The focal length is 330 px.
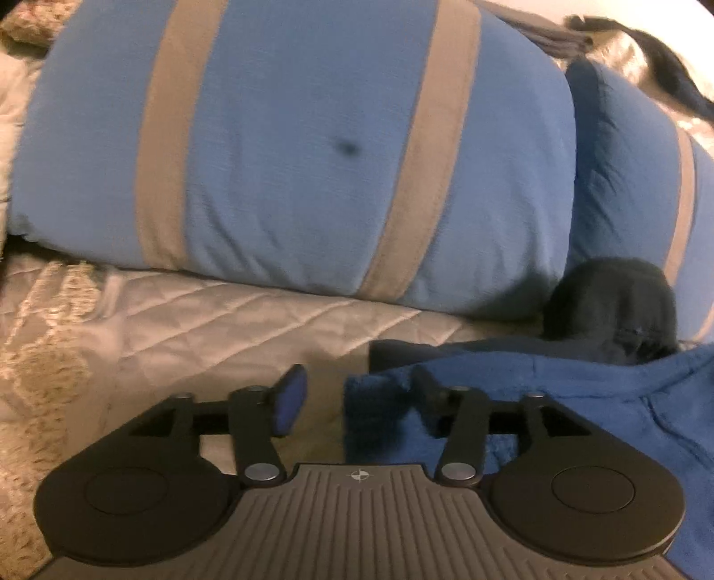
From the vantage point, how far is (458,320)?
30.3cm

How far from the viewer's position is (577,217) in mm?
288

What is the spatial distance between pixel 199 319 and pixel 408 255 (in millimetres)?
167

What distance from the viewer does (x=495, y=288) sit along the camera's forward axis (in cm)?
28.3

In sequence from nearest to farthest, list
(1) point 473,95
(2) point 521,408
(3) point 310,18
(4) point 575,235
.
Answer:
(2) point 521,408 < (3) point 310,18 < (1) point 473,95 < (4) point 575,235

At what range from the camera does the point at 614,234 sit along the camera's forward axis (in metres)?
0.279

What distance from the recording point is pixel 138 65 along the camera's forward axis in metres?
0.144

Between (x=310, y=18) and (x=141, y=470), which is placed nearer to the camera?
(x=141, y=470)

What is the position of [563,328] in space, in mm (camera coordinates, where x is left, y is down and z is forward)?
(-168, 24, 237)

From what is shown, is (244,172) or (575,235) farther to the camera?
(575,235)

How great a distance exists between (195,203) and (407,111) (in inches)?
6.26

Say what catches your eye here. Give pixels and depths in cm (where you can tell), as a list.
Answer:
- black cap [615, 307]: 23.3 cm
- blue fleece garment [580, 401]
- pale quilted bedcover [201, 321]: 23.0 cm

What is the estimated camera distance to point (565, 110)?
249mm

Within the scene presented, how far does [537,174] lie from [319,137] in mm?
187

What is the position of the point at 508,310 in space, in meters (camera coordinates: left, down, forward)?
(-0.144, 0.011, 0.299)

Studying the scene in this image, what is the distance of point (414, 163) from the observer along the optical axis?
22.1cm

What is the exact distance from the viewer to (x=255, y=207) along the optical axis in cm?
21.3

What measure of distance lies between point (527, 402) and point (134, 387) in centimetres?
21.4
